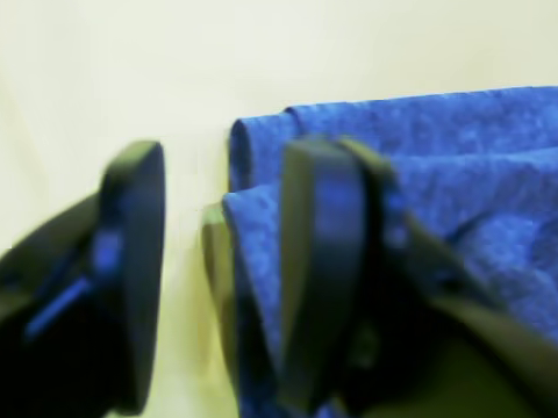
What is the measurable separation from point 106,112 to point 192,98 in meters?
0.026

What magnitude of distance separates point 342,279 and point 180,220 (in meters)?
0.102

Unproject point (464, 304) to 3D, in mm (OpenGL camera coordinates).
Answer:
(24, -12, -82)

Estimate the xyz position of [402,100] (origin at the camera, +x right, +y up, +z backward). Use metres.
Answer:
(0.039, 0.035, -0.206)

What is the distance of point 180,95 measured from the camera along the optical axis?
0.189m

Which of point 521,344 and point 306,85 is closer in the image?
point 521,344

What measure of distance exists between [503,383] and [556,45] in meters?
0.202

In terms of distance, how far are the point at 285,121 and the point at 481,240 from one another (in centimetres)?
7.1

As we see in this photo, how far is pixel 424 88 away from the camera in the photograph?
21.9 cm

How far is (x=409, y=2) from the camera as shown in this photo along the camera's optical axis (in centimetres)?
21.8

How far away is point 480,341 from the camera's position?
75 millimetres

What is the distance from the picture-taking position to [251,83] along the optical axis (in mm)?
197

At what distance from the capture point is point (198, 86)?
0.191 metres

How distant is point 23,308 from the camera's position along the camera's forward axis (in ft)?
0.251

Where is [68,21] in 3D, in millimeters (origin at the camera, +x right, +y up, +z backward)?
(-60, 54, -179)

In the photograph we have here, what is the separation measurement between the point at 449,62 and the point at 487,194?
5.2cm

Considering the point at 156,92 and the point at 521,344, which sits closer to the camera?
the point at 521,344

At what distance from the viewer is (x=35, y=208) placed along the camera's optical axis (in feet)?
0.569

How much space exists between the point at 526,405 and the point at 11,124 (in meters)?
0.152

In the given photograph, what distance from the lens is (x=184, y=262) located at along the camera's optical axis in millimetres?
187
